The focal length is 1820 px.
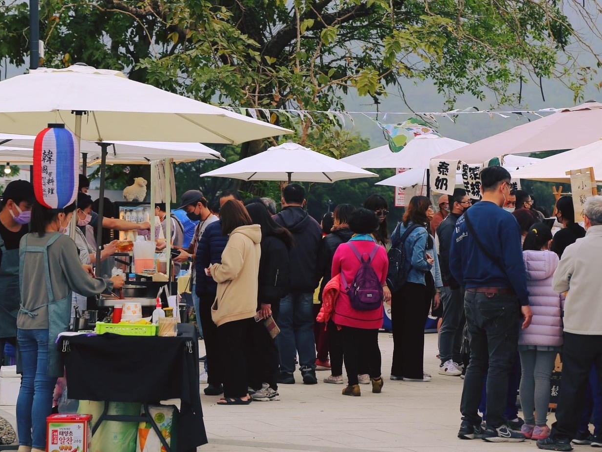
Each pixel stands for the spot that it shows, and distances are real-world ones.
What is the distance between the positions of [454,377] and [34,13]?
31.4 feet

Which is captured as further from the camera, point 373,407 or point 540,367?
point 373,407

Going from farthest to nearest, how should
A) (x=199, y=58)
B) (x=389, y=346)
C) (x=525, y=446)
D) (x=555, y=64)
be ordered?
1. (x=555, y=64)
2. (x=199, y=58)
3. (x=389, y=346)
4. (x=525, y=446)

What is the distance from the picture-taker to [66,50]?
3857 centimetres

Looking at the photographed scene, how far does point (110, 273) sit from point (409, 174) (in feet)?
44.4

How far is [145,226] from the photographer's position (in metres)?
17.8

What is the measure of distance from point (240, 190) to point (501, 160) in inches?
563

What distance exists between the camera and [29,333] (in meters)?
11.6

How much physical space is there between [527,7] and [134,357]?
1157 inches

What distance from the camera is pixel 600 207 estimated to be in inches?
486

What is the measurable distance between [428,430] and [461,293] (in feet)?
16.7

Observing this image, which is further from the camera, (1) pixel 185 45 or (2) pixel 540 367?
(1) pixel 185 45

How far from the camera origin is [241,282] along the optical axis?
15297mm

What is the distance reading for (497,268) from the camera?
41.5 ft

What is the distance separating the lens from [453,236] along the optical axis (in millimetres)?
13571

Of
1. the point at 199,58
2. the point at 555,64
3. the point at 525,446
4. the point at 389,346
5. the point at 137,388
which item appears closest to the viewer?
the point at 137,388

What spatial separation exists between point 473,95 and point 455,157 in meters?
26.4

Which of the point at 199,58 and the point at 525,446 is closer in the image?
the point at 525,446

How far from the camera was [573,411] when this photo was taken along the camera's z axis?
12.5 metres

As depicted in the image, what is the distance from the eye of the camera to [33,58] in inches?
1050

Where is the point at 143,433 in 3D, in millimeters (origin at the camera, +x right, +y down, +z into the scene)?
(-976, 1290, 11296)

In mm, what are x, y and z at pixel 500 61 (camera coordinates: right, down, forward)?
(4216, -3470, 38320)

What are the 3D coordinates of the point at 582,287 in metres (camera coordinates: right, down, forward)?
(1.90, 0.41, 12.19)
